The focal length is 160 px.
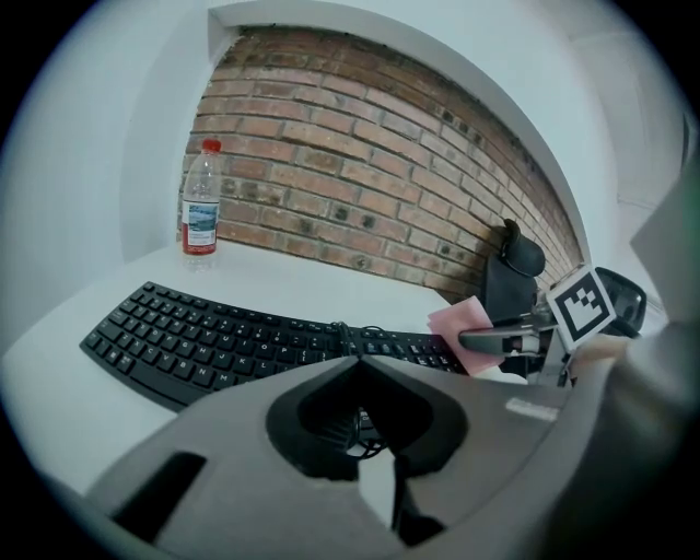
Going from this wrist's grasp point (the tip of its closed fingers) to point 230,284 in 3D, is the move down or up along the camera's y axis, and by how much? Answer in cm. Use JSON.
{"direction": "up", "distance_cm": 4.1}

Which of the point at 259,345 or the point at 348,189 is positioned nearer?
the point at 259,345

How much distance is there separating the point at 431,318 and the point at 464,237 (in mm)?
433

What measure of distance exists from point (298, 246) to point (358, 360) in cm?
40.9

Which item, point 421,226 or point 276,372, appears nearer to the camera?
point 276,372

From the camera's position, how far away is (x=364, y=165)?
1.276 feet

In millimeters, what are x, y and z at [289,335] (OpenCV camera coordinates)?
(-69, 61, 163)

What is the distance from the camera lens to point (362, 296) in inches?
13.86

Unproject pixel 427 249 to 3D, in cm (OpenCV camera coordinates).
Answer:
(23.9, -9.1, 51.2)

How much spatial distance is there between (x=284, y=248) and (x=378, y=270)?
0.955ft

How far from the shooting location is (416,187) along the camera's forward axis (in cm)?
42.9

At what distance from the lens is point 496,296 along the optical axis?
420 millimetres

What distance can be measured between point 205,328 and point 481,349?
0.321 meters

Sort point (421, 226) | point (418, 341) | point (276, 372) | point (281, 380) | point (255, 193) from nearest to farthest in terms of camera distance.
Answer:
point (281, 380)
point (276, 372)
point (418, 341)
point (255, 193)
point (421, 226)

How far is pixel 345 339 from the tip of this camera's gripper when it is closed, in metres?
0.073

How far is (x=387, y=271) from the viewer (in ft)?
1.711

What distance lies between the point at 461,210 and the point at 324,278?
493mm

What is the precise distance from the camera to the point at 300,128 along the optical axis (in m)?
0.325

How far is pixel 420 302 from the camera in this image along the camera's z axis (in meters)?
0.416

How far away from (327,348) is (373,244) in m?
0.370

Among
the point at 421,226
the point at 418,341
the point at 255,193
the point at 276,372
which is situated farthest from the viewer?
the point at 421,226

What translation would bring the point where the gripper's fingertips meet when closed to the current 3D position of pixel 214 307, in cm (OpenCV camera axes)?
(-16.5, -1.9, 4.1)

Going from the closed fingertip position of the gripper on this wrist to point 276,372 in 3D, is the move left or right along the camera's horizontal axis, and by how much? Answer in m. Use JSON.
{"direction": "left", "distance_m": 0.074}

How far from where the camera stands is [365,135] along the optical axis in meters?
0.355

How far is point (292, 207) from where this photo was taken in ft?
1.327

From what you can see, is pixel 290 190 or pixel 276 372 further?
pixel 290 190

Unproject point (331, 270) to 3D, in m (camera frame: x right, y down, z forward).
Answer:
(-0.061, -0.019, 0.438)
